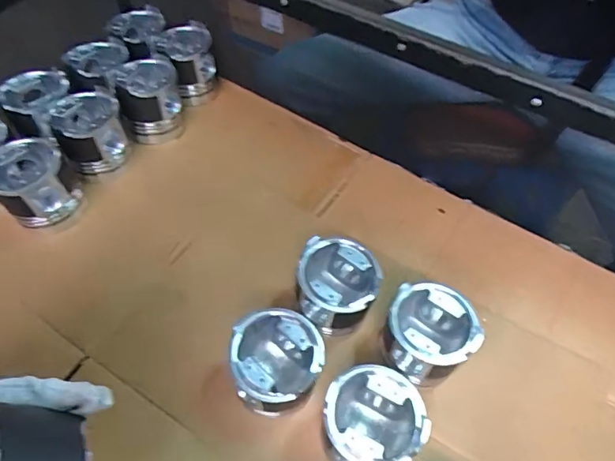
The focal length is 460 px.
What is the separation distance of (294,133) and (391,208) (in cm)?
22.5

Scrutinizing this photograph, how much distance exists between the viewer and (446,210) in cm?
73.1

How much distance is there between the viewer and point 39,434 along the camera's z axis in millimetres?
245

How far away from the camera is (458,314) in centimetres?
53.8

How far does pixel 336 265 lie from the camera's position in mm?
582

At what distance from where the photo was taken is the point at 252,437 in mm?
538

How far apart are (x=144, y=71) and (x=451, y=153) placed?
52.1 cm

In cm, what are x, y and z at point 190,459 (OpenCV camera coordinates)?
(-13.3, 26.1, 52.8)

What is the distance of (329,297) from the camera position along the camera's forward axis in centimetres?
53.8

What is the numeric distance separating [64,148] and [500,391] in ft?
2.20

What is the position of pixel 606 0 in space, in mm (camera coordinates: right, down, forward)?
(405, -311, 627)

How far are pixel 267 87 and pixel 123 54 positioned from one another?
282 millimetres

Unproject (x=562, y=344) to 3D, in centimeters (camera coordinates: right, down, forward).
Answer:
(34.1, 15.2, 61.8)

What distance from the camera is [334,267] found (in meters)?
0.59

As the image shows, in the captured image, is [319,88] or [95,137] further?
[319,88]

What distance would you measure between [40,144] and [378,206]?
1.624 ft

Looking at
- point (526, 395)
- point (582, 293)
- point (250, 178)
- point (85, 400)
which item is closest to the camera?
point (85, 400)

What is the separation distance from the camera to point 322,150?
0.80 metres

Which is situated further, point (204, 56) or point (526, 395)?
point (204, 56)

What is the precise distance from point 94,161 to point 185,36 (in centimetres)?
28.2

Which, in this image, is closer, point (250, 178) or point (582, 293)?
point (582, 293)

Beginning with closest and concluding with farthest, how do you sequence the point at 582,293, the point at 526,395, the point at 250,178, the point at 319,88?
the point at 526,395
the point at 582,293
the point at 250,178
the point at 319,88

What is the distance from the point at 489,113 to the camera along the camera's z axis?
0.80 meters
